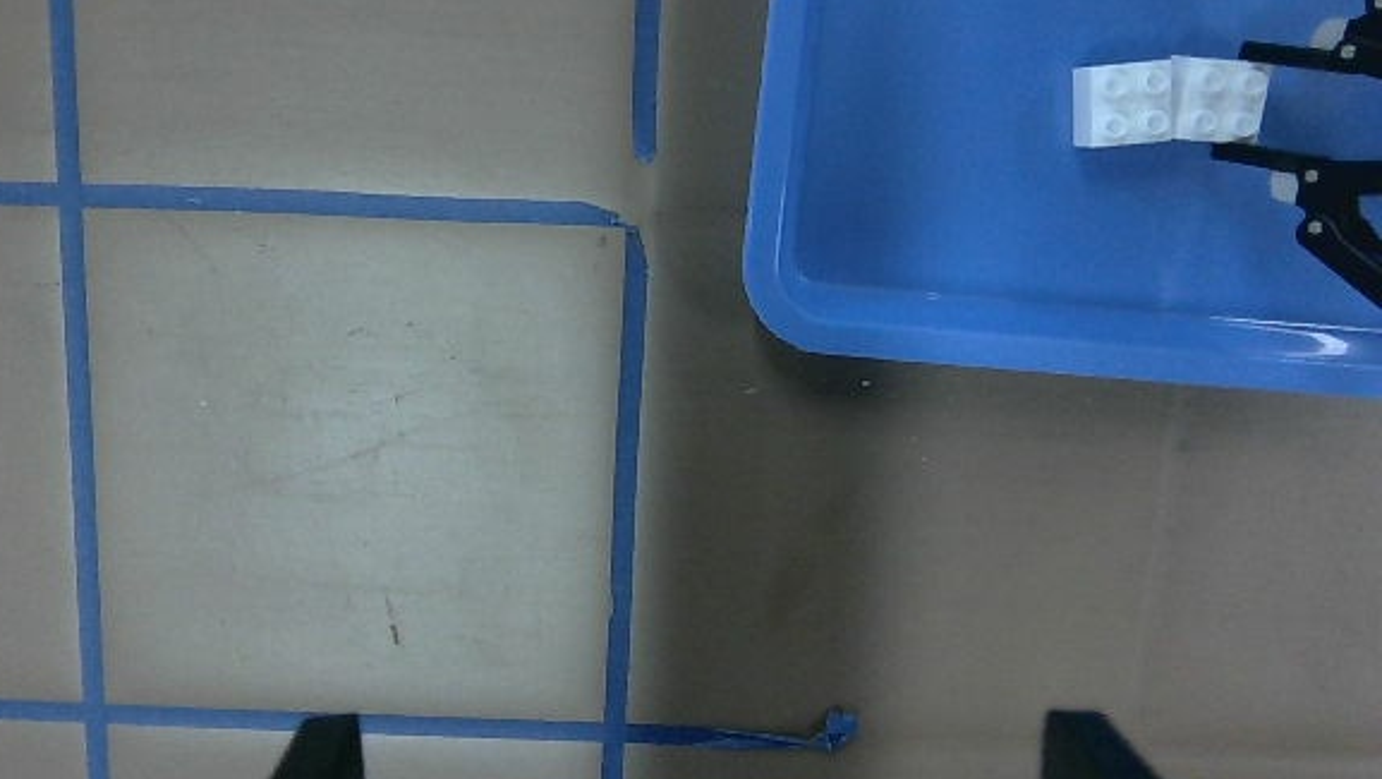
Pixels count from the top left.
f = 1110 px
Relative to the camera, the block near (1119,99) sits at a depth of 43.9 cm.
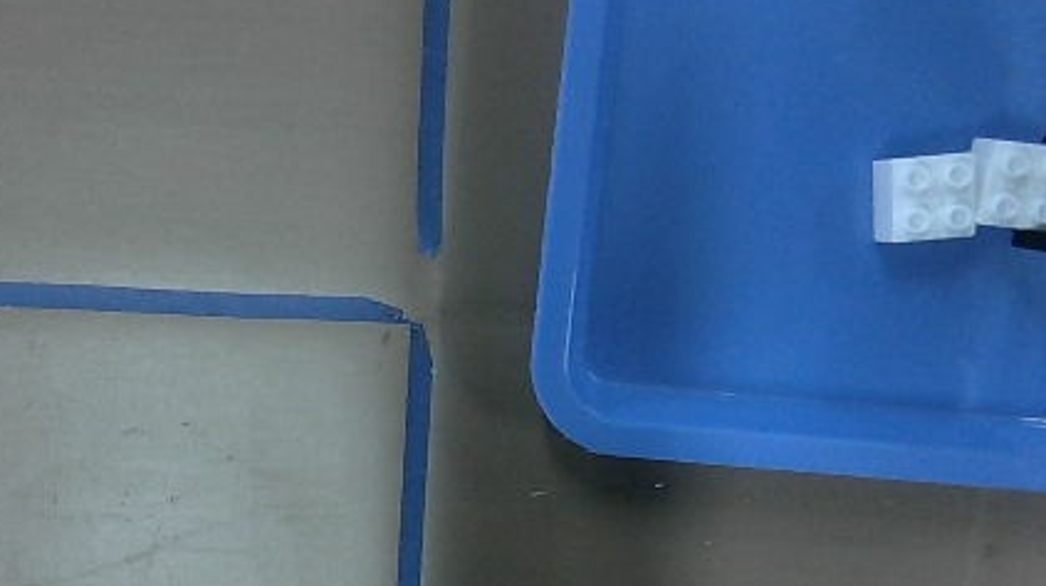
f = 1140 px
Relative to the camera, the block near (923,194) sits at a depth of 43.7 cm.
